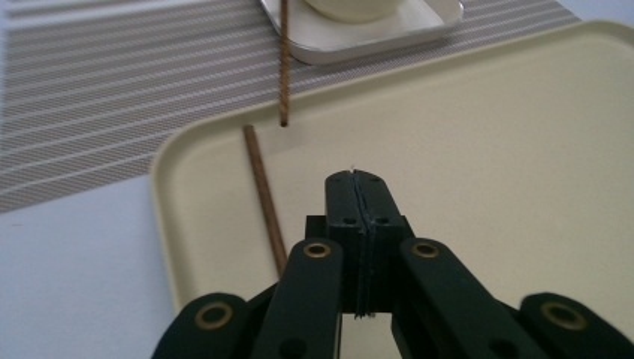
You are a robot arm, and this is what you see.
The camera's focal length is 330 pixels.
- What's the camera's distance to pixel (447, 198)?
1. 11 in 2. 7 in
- 2.
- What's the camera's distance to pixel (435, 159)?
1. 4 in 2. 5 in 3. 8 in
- 3.
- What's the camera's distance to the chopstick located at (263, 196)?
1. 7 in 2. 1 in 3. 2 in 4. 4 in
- 1.
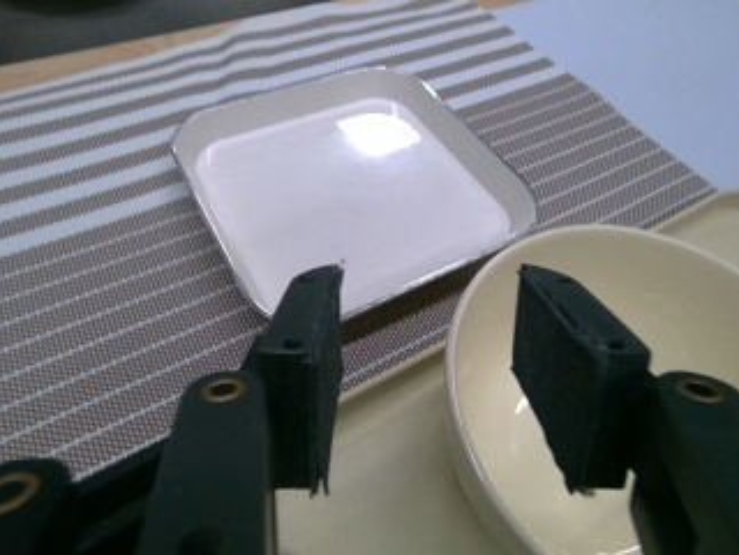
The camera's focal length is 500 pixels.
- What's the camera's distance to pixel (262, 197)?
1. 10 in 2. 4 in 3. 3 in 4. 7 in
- 1.
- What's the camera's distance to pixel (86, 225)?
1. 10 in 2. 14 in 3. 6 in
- 1.
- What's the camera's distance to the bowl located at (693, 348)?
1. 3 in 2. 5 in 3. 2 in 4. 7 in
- 4.
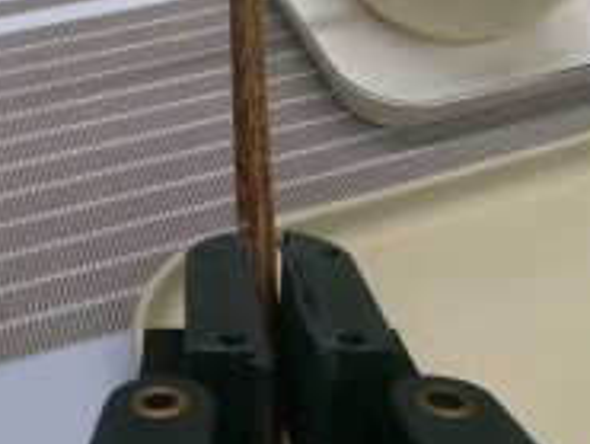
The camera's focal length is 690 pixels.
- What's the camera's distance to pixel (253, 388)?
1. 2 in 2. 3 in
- 2.
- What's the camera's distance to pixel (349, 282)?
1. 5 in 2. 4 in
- 2.
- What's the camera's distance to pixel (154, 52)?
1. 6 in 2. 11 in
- 2.
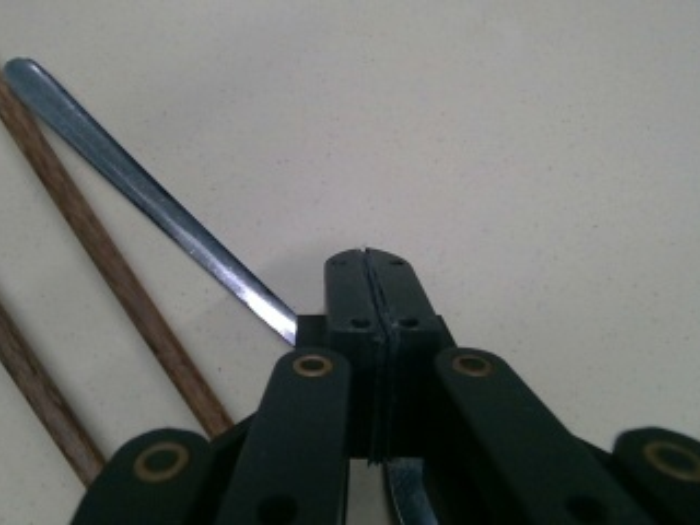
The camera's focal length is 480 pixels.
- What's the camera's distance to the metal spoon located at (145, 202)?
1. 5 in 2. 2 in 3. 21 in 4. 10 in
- 1.
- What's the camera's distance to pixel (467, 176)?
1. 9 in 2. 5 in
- 2.
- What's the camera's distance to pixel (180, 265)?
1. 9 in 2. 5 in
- 2.
